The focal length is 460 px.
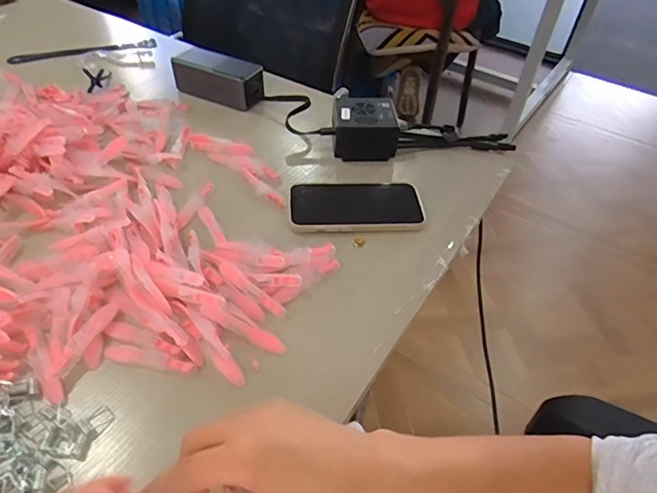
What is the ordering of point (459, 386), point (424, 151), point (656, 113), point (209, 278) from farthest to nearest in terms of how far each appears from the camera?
point (656, 113), point (459, 386), point (424, 151), point (209, 278)

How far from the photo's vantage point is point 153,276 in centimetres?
41.2

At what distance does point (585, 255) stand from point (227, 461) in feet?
5.23

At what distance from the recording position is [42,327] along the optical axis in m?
0.39

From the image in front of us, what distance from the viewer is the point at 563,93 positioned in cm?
242.0

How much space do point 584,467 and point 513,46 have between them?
254.4cm

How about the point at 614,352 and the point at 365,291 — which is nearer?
the point at 365,291

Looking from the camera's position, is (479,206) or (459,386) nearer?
(479,206)

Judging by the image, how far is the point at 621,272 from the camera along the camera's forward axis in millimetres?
1478

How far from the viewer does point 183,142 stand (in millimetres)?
566

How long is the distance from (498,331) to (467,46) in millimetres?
911

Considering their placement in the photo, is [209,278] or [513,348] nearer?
[209,278]

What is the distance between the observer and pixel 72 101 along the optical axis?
0.61 metres

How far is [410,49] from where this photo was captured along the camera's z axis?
1436mm

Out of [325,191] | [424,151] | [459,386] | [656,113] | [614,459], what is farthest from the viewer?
[656,113]

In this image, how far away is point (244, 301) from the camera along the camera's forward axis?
0.41 meters

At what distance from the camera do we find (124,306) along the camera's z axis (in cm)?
40.7

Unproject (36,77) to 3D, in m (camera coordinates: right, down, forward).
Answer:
(-0.429, -0.249, 0.675)

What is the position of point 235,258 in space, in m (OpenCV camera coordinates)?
(-0.090, 0.011, 0.443)

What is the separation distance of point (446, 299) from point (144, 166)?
934 millimetres

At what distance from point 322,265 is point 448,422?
904 mm

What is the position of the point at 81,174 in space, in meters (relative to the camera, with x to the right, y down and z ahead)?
(-0.274, -0.080, 0.509)

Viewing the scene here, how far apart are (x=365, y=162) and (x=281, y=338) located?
0.862ft
